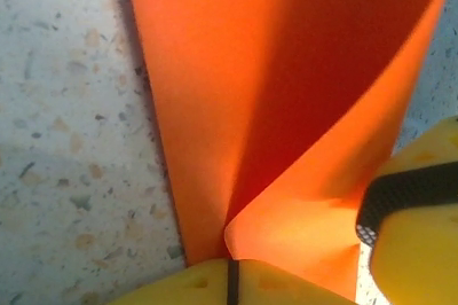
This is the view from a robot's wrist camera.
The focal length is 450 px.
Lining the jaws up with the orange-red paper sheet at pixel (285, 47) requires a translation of 1 cm to the right and 5 cm up.
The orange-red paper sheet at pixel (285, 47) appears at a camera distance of 9 cm.
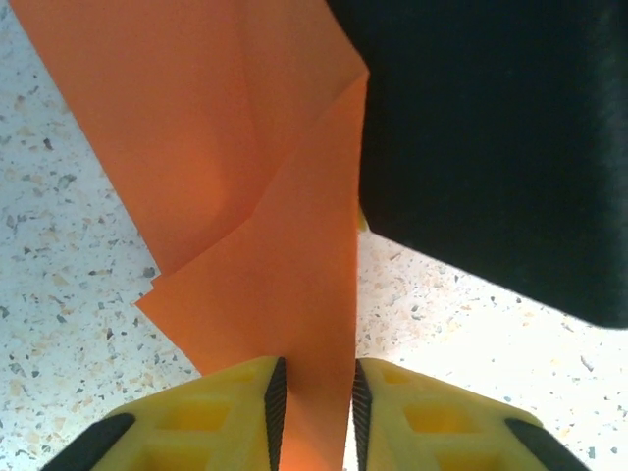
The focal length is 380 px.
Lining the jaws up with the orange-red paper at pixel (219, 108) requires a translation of 3 cm to the left and 6 cm up.
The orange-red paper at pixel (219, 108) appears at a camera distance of 11 cm.
